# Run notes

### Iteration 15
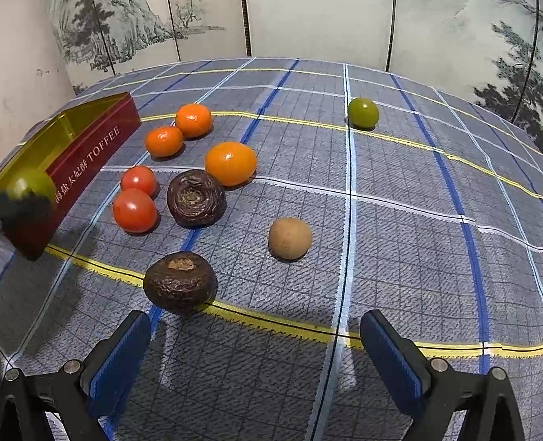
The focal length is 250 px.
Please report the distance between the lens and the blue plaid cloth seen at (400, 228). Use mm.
168 mm


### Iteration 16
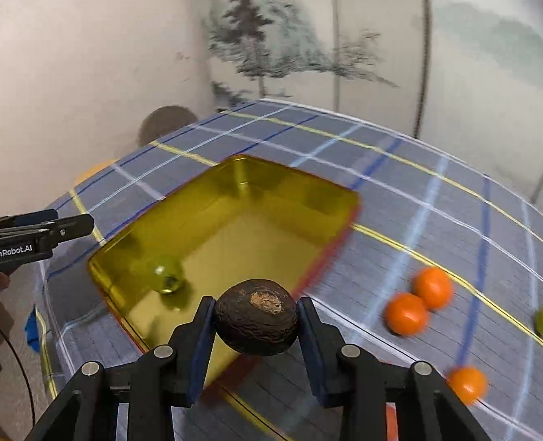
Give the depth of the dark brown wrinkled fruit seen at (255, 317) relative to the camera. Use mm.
100 mm


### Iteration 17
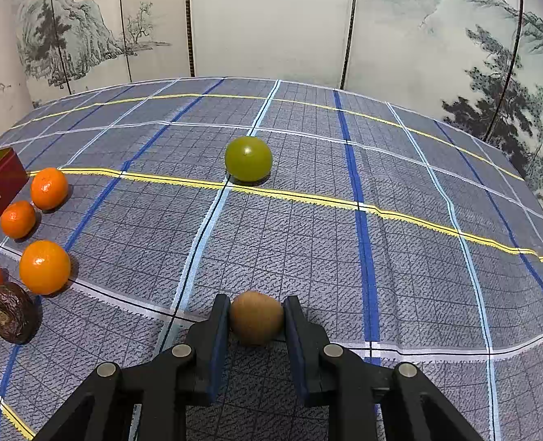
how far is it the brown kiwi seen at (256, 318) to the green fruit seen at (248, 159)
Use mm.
116 mm

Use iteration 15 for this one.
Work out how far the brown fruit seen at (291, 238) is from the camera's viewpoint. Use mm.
140 mm

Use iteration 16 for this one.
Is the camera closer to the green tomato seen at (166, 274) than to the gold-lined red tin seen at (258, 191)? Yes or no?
Yes


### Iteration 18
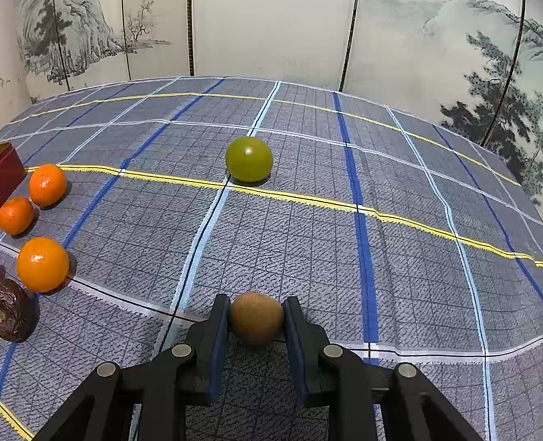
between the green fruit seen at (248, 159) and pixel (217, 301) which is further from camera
The green fruit seen at (248, 159)

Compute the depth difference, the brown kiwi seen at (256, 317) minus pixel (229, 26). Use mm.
-498 mm


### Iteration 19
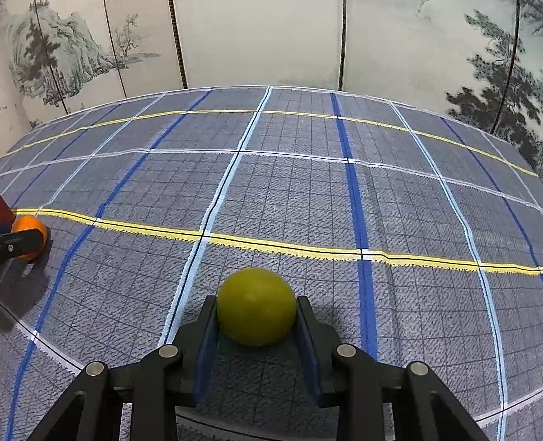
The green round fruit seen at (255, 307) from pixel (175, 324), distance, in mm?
57 mm

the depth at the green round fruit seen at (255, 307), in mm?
94 mm

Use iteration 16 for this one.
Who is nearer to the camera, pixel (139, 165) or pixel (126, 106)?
Pixel (139, 165)

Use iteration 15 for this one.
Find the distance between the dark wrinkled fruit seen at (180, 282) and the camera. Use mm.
115 mm


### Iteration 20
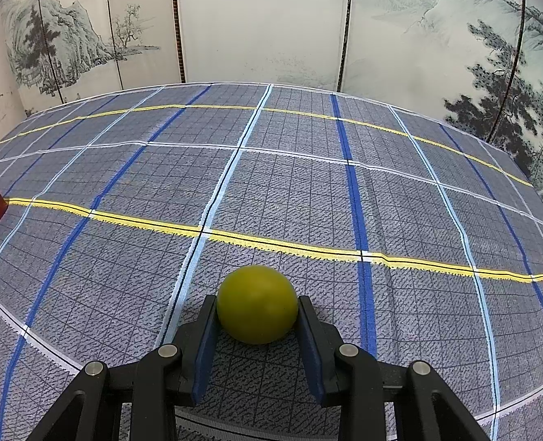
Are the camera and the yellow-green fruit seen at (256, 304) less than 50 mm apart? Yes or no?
No

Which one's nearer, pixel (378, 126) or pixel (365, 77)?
Pixel (378, 126)

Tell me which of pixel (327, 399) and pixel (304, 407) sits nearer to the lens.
Pixel (327, 399)

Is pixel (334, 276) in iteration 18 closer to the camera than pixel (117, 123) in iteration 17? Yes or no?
Yes

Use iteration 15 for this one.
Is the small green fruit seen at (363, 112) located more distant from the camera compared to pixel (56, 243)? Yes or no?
Yes

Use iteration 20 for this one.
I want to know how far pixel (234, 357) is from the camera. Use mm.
107 mm

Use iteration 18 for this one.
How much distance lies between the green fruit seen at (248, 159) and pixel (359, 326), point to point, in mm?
133 mm

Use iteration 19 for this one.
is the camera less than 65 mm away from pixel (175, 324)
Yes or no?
No

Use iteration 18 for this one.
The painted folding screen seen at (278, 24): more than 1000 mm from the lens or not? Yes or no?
No

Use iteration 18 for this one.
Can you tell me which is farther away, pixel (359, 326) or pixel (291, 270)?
Pixel (291, 270)

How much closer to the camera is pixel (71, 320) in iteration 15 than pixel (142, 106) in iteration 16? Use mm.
1274 mm

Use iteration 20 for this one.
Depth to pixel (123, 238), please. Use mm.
153 mm

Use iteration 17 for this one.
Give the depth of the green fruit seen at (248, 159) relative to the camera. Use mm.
179 mm

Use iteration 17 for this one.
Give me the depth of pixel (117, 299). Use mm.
121 mm

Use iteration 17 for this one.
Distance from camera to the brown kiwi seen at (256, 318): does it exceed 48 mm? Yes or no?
Yes

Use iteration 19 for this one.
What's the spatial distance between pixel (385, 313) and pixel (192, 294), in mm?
110 mm

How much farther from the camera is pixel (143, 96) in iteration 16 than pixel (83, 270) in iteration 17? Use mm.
1238 mm

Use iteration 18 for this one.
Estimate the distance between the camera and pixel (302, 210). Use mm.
182 mm

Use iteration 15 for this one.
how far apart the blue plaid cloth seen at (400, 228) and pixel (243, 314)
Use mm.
126 mm

